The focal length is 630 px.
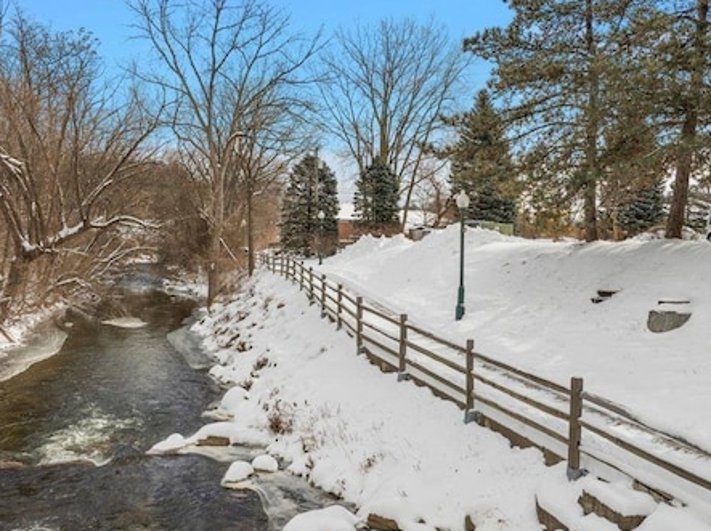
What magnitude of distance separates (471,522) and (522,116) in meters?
13.5

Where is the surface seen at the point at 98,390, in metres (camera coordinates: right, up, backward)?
(-5.95, -2.89, -14.52)

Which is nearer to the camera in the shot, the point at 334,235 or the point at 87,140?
the point at 87,140

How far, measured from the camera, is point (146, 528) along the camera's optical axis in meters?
7.77

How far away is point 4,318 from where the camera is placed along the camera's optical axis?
20.2 m

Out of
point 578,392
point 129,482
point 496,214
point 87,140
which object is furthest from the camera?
point 496,214

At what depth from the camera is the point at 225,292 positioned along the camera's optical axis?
31723 mm

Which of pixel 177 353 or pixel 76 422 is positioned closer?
pixel 76 422

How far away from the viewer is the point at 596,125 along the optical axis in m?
14.3

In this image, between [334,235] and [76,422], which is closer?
[76,422]

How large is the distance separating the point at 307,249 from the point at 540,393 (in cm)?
3403

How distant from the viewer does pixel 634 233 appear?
37.8 m

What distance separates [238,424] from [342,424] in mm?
2764

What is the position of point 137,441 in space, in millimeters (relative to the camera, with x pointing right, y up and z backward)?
(-3858, -3110, -11117)

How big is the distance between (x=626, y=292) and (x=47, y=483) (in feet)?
39.6

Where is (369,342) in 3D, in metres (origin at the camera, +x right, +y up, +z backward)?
(0.30, -1.61, -13.23)

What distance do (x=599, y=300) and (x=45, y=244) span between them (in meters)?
17.2

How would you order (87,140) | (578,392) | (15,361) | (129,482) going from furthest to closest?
1. (87,140)
2. (15,361)
3. (129,482)
4. (578,392)

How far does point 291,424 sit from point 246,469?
76.8 inches

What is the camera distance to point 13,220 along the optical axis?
767 inches

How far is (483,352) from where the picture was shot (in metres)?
12.7

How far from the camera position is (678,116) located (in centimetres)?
1305

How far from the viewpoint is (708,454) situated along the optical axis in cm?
694
